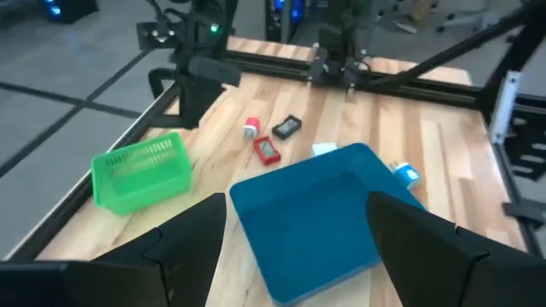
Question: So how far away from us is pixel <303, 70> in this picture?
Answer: Depth: 75.9 centimeters.

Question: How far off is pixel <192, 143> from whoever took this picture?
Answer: I'd say 58.6 centimeters.

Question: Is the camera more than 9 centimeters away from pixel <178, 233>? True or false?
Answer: False.

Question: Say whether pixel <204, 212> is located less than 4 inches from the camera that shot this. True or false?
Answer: True.

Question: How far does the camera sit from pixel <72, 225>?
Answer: That's 45.4 centimeters.

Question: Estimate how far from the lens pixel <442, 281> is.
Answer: Around 6.6 centimeters.

